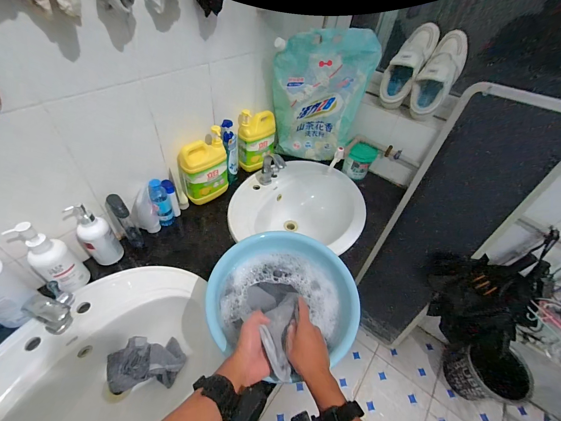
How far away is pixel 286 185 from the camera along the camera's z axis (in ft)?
3.306

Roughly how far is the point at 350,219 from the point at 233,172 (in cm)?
47.2

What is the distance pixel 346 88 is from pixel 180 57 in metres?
0.589

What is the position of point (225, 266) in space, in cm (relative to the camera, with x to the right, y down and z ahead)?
(-13.1, 13.3, 60.7)

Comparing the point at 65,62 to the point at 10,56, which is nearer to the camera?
the point at 10,56

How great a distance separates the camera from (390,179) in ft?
3.547

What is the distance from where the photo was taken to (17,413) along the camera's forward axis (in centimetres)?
48.9

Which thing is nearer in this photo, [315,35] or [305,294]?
[305,294]

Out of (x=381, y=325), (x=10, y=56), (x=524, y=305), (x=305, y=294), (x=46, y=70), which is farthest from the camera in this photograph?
(x=381, y=325)

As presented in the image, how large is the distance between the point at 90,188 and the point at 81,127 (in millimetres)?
150

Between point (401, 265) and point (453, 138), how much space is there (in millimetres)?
620

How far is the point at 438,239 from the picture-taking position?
3.679 ft

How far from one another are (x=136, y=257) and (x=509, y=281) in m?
1.284

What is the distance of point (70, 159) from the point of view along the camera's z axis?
0.562 metres

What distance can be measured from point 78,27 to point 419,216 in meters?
1.302

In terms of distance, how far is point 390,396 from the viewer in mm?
1223

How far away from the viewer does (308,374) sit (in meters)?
0.429

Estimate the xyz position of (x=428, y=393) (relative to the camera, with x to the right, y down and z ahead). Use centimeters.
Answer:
(72.3, 89.1, 124.8)

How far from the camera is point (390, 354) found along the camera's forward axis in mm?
1347

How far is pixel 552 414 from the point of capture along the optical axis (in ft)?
3.942

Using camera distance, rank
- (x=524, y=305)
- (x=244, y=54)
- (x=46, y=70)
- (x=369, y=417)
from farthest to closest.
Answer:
(x=369, y=417), (x=524, y=305), (x=244, y=54), (x=46, y=70)

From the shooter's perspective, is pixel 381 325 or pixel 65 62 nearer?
pixel 65 62

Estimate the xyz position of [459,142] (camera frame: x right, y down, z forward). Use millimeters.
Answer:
(722, -275, 1035)
